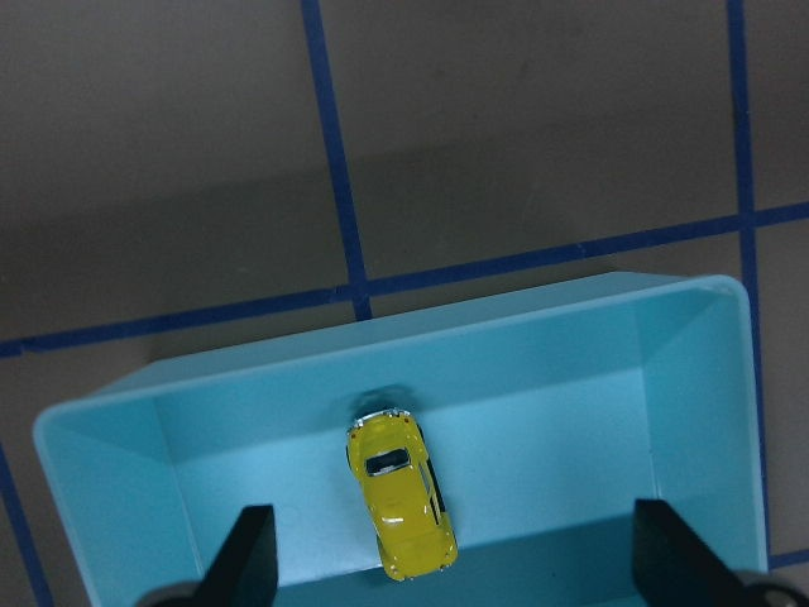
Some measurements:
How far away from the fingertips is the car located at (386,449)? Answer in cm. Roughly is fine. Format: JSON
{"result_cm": 19}
